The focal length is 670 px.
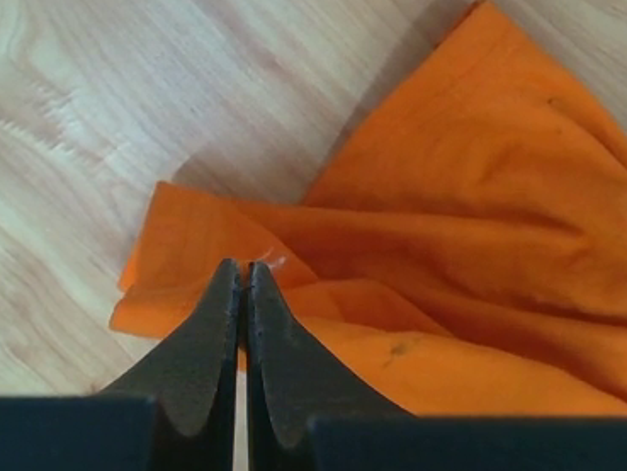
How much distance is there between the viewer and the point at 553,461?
0.03 metres

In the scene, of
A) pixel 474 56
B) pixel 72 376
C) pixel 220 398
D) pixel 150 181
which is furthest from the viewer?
pixel 72 376

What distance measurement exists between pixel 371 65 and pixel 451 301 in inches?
3.93

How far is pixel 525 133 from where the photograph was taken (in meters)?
0.26

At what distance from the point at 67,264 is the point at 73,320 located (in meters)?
0.03

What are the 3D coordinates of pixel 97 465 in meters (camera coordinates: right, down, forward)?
(-0.010, 0.011, 0.031)

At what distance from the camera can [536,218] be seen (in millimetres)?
272

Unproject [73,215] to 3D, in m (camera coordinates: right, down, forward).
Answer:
(-0.102, -0.009, 0.274)

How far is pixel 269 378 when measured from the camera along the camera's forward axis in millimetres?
86

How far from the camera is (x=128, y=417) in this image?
0.109ft

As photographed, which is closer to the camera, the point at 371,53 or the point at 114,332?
the point at 371,53

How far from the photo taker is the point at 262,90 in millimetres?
262

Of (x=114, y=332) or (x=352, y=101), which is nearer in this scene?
(x=352, y=101)

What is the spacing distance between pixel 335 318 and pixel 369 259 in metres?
0.03

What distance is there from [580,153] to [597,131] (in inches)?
0.42

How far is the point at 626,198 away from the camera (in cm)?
26.6

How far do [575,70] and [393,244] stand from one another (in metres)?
0.10

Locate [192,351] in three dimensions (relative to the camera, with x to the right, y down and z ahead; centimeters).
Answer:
(-1.7, 1.7, 9.5)

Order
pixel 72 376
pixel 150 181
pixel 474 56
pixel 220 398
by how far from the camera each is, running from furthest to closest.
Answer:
pixel 72 376 → pixel 150 181 → pixel 474 56 → pixel 220 398

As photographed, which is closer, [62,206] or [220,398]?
[220,398]

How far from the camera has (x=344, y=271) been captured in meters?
0.28

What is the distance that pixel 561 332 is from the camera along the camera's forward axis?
10.98 inches
